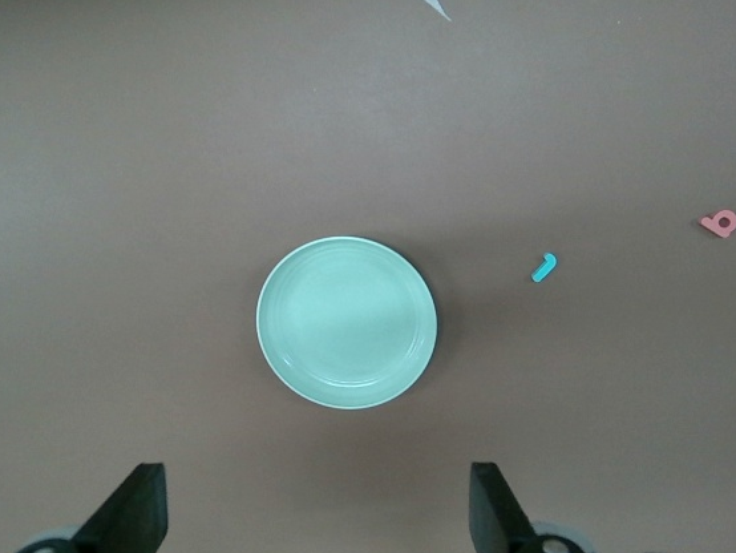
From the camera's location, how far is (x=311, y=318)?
58.1 cm

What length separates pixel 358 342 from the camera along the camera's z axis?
582 mm

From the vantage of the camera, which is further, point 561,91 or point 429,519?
point 429,519

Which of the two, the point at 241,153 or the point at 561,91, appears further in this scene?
the point at 241,153

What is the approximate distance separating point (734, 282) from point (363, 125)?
419 millimetres

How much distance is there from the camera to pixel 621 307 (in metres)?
0.56

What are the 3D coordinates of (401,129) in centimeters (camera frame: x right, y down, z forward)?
(3.5, -15.2, 53.5)

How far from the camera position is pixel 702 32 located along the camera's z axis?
49.5 cm

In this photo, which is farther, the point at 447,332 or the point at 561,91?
the point at 447,332

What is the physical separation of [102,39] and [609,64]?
20.50 inches

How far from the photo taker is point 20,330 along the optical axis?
2.037ft

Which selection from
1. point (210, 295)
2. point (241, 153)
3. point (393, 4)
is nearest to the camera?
point (393, 4)

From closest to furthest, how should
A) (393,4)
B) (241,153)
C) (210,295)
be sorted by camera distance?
(393,4) < (241,153) < (210,295)

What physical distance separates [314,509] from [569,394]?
341 mm

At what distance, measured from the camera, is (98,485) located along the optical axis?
26.03 inches

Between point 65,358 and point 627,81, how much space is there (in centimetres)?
70.4

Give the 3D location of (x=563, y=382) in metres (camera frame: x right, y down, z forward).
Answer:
(0.219, 0.118, 0.581)

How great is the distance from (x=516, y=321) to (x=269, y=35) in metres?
0.40

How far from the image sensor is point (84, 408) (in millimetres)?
638

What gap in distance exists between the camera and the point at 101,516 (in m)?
0.12

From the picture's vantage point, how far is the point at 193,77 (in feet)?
1.77

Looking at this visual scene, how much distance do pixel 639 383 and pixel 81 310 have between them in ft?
2.14

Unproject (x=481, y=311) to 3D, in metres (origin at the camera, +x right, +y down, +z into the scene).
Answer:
(0.125, 0.039, 0.571)
